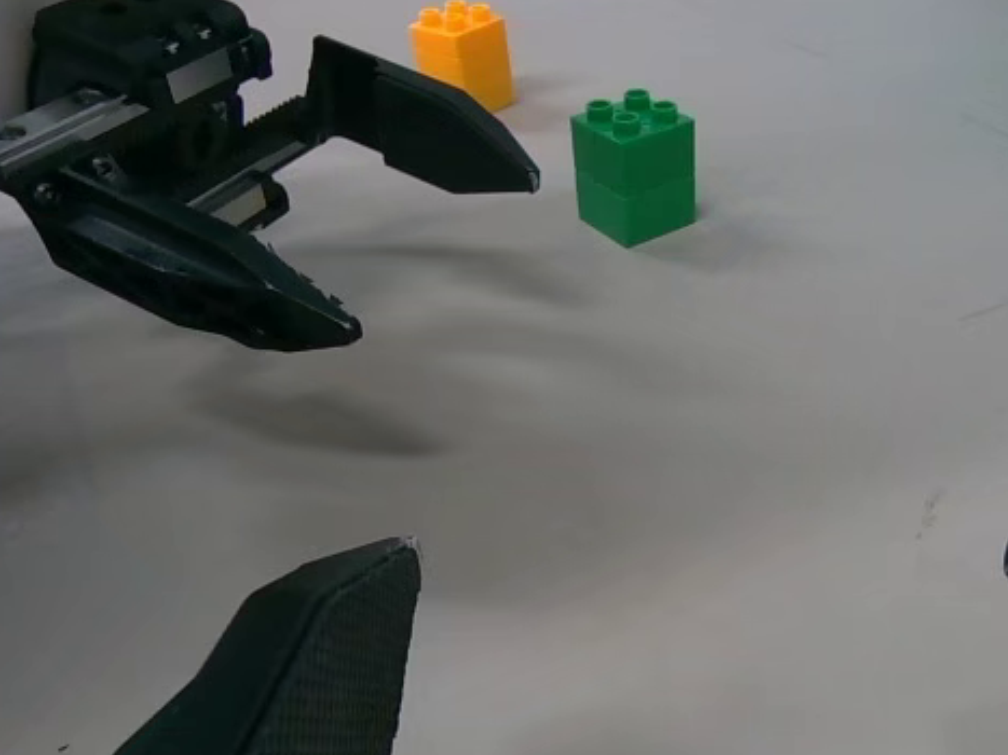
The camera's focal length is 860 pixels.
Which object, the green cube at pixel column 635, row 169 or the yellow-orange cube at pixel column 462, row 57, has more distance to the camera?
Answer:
the yellow-orange cube
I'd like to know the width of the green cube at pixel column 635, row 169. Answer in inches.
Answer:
1.6 inches
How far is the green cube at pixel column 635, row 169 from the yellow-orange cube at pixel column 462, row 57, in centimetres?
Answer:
13.2 centimetres
